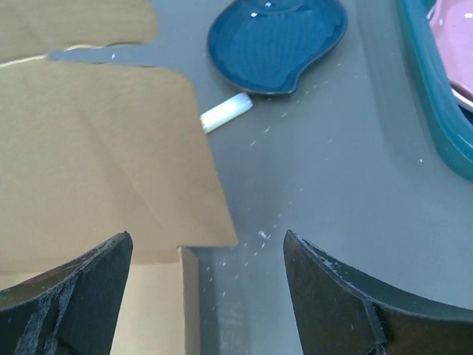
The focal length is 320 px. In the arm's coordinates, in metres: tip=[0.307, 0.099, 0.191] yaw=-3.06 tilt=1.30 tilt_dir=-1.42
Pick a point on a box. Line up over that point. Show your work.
Box: at (78, 154)
Going straight down, the gripper lands at: (254, 289)
Gap right in the picture ≈ -0.077 m
Gap up in the picture ≈ 0.055 m
Picture right, in the arm's axes = (cos(yaw), sin(yaw)) = (cos(-3.06), sin(-3.06)) = (-0.997, -0.082)
Picture up, in the arm's axes = (-sin(yaw), cos(yaw)) = (0.082, -0.997)
Move = gap right * picture right + gap up * picture up = -0.077 * (-0.997, -0.082) + 0.055 * (0.082, -0.997) = (0.081, -0.049) m
New position = tip + move = (0.307, 0.099) + (0.081, -0.049) = (0.388, 0.050) m
Distance to move = sqrt(0.081^2 + (-0.049)^2) = 0.095 m
Lined up to begin with (within 0.02 m)? 0.095 >= 0.02, so no
